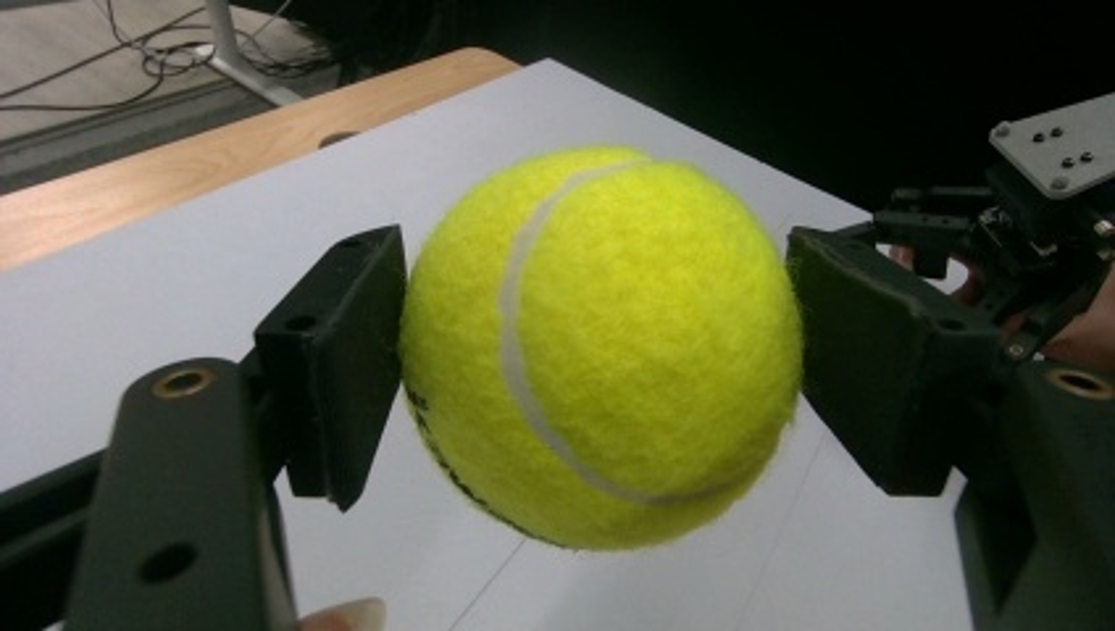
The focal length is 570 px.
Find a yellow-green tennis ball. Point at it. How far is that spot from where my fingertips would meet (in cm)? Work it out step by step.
Where the fingertips would meet: at (582, 290), depth ≈ 10.8 cm
Yellow-green tennis ball: at (600, 340), depth ≈ 7.7 cm
Ahead = object depth − fingertip depth = 7.7 − 10.8 = -3.1 cm
Right of the fingertips ≈ 0.1 cm
Down from the fingertips ≈ 0.8 cm
Distance = √(ahead² + right² + down²) = √((-3.1)² + 0.1² + 0.8²) = 3.2 cm
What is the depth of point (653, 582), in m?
0.246
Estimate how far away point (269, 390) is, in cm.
7.7
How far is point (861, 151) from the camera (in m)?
0.962
